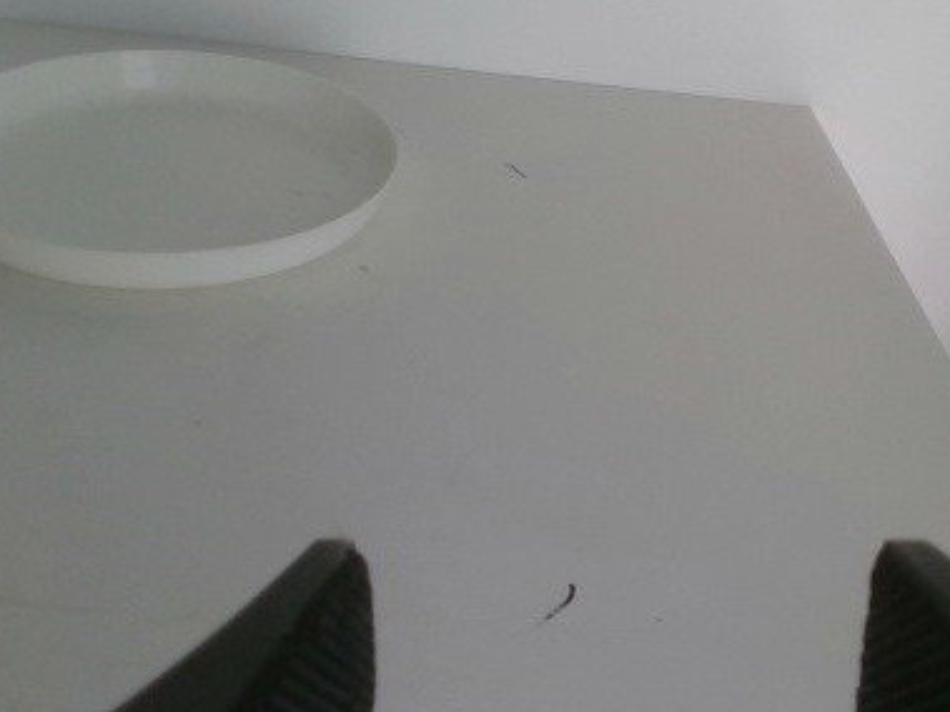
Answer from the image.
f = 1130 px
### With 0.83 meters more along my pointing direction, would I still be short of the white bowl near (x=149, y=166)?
no

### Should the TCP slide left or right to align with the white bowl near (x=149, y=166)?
left

